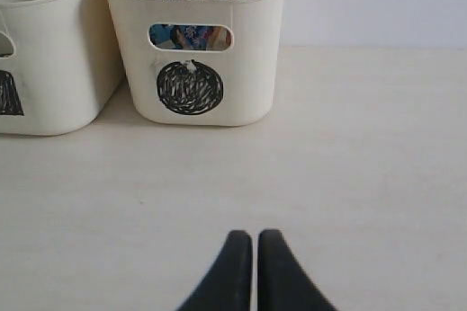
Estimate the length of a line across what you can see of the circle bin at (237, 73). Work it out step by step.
Real span: about 15.7 cm
Edge pixels: (117, 35), (279, 35)
Span in pixels = 279 - 117 = 162 px
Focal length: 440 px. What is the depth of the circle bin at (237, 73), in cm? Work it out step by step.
Distance from the camera = focal length * real span / span in pixels = 440 * 15.7 / 162 = 42.6 cm
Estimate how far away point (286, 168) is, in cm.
42.6
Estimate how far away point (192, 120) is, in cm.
47.5
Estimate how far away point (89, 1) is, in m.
0.431
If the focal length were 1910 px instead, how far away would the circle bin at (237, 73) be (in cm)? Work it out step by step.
Distance from the camera = focal length * real span / span in pixels = 1910 * 15.7 / 162 = 185.1 cm
